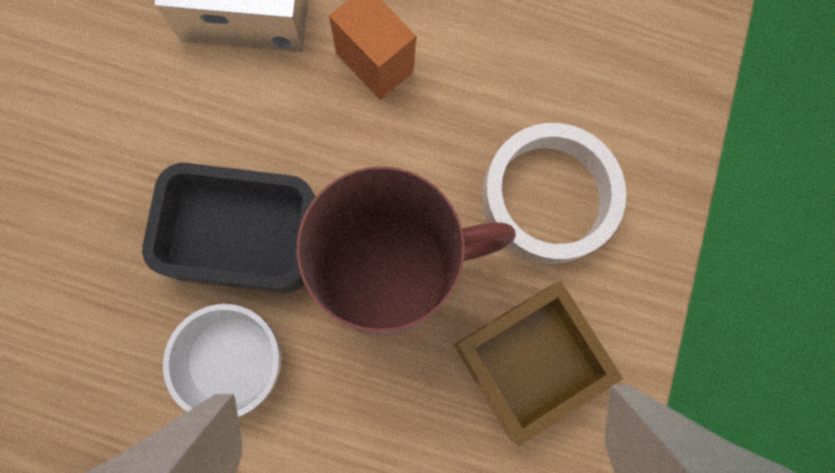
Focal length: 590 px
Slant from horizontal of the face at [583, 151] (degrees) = 89 degrees
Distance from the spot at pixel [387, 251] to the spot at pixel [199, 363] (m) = 0.14 metres
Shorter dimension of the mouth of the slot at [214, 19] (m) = 0.01 metres
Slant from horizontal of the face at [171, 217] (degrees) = 89 degrees
